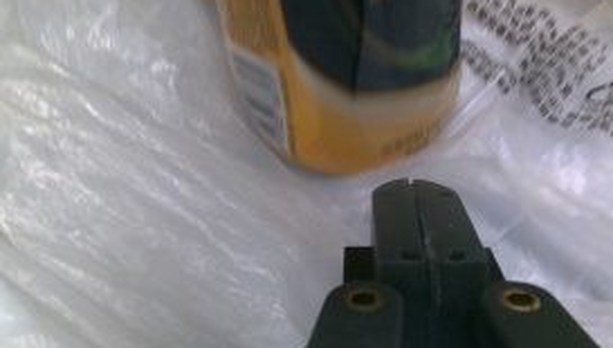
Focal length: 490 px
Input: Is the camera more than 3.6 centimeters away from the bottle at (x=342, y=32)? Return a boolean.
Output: True
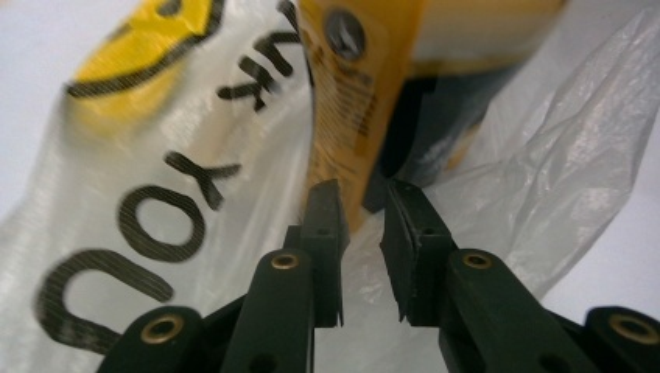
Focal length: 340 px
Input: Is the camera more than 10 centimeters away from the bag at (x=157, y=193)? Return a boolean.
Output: True
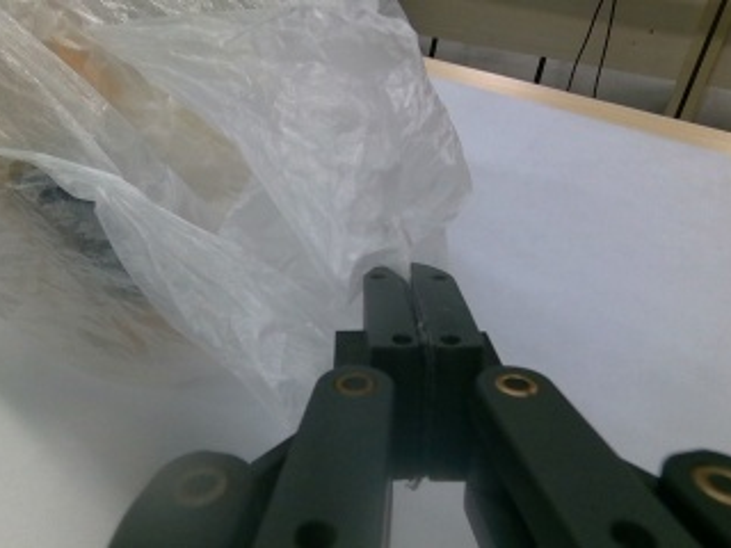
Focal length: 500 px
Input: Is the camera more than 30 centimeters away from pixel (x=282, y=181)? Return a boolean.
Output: False
